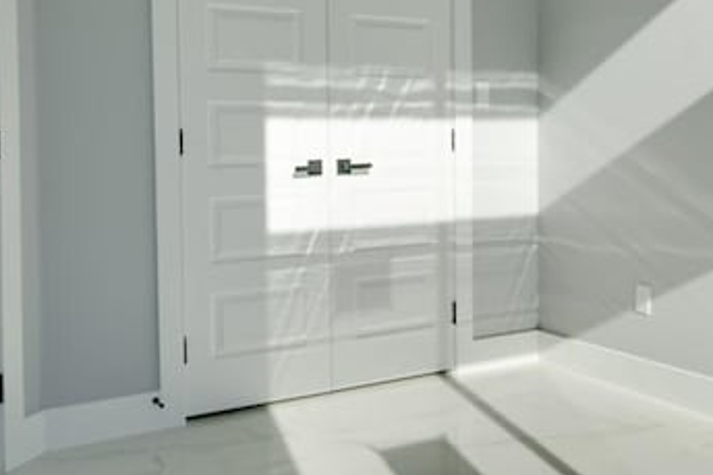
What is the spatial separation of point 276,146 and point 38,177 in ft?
3.08

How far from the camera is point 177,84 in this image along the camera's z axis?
2941 millimetres

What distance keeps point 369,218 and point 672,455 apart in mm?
1522

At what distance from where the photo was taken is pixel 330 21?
324 centimetres

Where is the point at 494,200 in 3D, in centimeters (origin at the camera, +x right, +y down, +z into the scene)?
(68, -19, 377)

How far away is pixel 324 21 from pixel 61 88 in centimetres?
112

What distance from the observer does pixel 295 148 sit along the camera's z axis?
322 cm

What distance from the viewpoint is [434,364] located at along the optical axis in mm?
3687

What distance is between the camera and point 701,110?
3.01 metres

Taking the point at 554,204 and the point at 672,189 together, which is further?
the point at 554,204

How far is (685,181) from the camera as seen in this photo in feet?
10.2

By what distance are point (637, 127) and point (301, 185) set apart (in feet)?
4.88

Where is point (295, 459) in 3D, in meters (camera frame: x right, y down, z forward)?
(-0.21, 0.77, 2.73)

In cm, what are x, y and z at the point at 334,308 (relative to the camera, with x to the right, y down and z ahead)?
(-10, 31, 340)

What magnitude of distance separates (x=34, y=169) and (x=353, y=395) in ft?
5.34

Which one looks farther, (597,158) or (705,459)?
(597,158)

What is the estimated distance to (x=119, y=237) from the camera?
9.55ft

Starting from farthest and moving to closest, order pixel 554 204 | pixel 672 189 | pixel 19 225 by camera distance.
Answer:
pixel 554 204 → pixel 672 189 → pixel 19 225

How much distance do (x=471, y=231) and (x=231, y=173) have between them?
125 cm

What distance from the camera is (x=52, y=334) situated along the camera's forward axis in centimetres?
283

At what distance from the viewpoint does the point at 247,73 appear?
308cm

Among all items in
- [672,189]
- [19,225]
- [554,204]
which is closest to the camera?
[19,225]

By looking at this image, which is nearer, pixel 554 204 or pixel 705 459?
pixel 705 459
